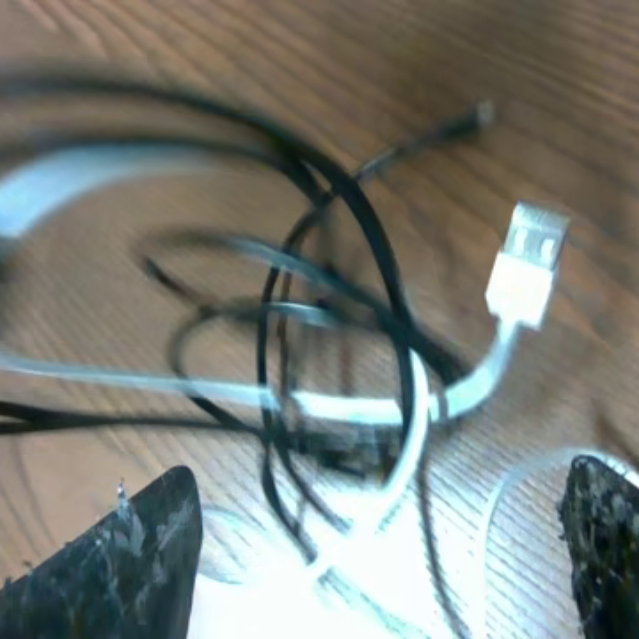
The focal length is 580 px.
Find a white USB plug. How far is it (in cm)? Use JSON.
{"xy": [519, 293], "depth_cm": 24.3}
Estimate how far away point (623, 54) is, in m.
0.241
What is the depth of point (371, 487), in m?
0.256
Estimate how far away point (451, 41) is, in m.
0.274
